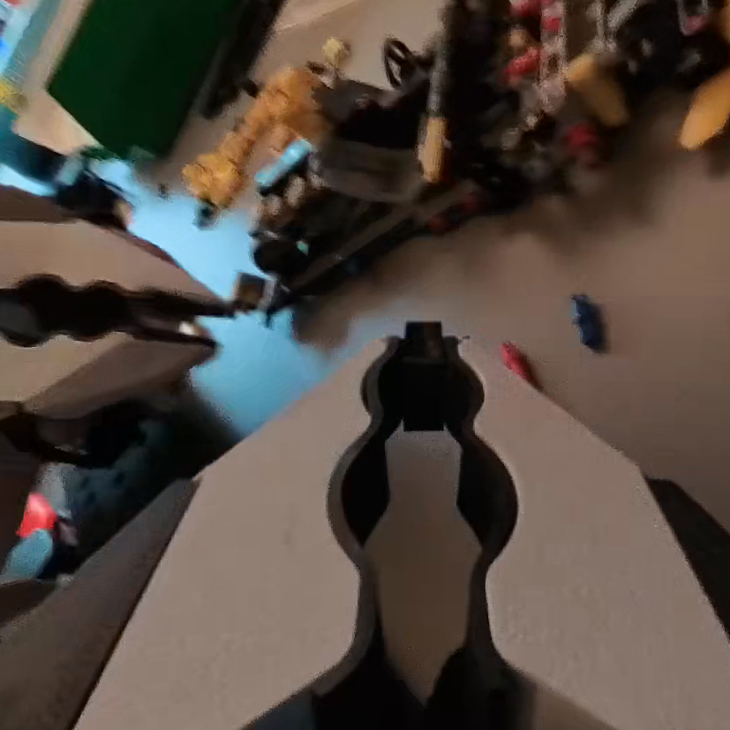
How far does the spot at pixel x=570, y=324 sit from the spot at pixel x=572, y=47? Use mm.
84 mm
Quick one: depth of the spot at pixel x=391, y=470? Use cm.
23.7 cm
